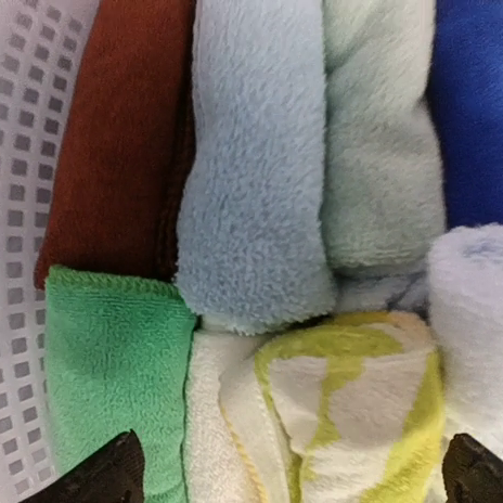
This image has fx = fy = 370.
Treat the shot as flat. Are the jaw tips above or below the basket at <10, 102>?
below
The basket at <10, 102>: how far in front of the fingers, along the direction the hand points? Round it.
~6 cm
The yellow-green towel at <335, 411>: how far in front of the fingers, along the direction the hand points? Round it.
~1 cm
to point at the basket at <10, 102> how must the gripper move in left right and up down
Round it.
left 11 cm / up 10 cm
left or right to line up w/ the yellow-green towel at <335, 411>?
right
